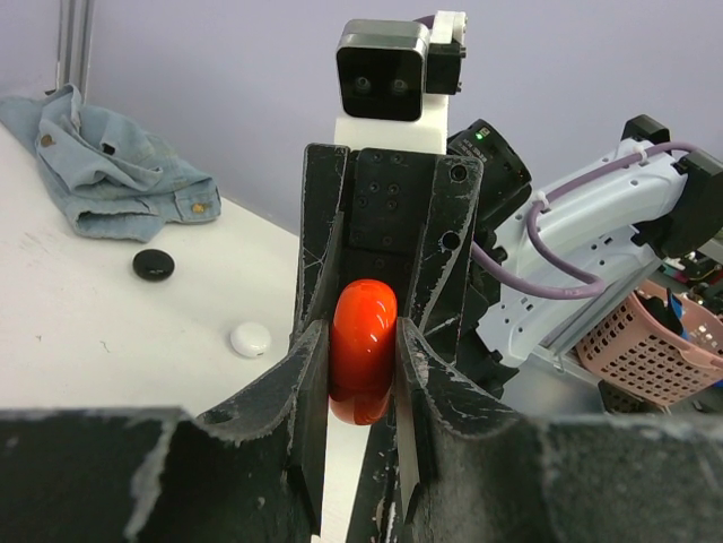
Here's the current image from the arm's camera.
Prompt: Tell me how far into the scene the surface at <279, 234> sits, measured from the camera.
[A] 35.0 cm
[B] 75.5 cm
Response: [B] 75.5 cm

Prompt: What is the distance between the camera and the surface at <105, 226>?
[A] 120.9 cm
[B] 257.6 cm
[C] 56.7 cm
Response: [C] 56.7 cm

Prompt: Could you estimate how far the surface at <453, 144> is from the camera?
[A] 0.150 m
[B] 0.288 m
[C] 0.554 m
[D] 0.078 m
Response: [B] 0.288 m

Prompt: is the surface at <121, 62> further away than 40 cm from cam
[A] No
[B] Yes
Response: [B] Yes

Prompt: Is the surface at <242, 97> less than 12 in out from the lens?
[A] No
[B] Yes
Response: [A] No

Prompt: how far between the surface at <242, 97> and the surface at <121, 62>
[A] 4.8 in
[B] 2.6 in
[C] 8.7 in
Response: [C] 8.7 in

